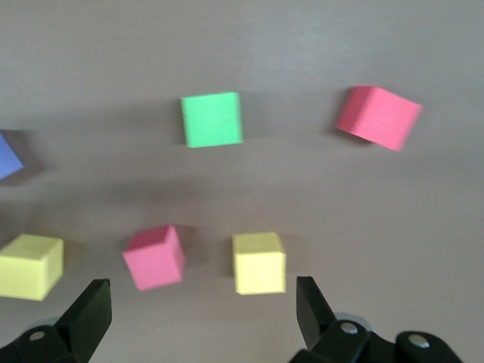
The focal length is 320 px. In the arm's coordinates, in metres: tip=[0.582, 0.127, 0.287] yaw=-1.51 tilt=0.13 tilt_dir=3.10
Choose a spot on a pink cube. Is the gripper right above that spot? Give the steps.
Pink cube: at (378, 115)
Where the gripper would land: (217, 160)
Offset right in the image: about 0.192 m
Offset up in the image: about 0.064 m
Image right, in the arm's axes = (cos(yaw), sin(yaw)) = (cos(-1.51), sin(-1.51)) = (0.061, -0.998)
Image up, in the arm's axes = (-sin(yaw), cos(yaw)) = (0.998, 0.061)
Move = offset right * image right + offset up * image up = 0.192 * (0.061, -0.998) + 0.064 * (0.998, 0.061) = (0.076, -0.188) m
Goal = tip + move = (0.582, 0.127) + (0.076, -0.188) = (0.658, -0.061) m
Length of the move = sqrt(0.076^2 + (-0.188)^2) = 0.203 m
Lined up (within 0.02 m)? 0.203 >= 0.02, so no
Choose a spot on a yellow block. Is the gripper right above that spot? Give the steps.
Yellow block: at (29, 264)
Where the gripper would land: (217, 160)
Offset right in the image: about -0.248 m
Offset up in the image: about -0.122 m
Image right, in the arm's axes = (cos(yaw), sin(yaw)) = (cos(-1.51), sin(-1.51)) = (0.061, -0.998)
Image up, in the arm's axes = (-sin(yaw), cos(yaw)) = (0.998, 0.061)
Move = offset right * image right + offset up * image up = -0.248 * (0.061, -0.998) + (-0.122) * (0.998, 0.061) = (-0.137, 0.240) m
Goal = tip + move = (0.582, 0.127) + (-0.137, 0.240) = (0.445, 0.367) m
Length of the move = sqrt((-0.137)^2 + 0.240^2) = 0.276 m
Lined up (within 0.02 m)? 0.276 >= 0.02, so no
